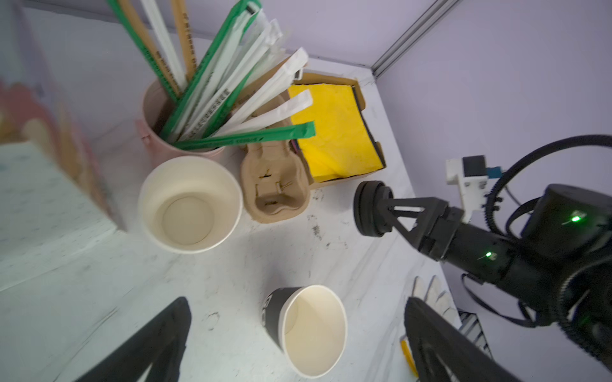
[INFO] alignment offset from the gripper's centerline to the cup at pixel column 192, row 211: Left 15.0 centimeters and down 7.7 centimeters.
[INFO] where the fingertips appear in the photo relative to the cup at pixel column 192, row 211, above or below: Below.
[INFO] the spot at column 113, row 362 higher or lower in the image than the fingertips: Lower.
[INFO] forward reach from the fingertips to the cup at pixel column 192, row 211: 20.0 centimeters.
